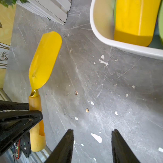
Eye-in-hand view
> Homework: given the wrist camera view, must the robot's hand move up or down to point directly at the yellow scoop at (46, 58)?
up
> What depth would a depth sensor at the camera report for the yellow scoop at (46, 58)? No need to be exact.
0.14 m
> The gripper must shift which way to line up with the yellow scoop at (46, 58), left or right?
left
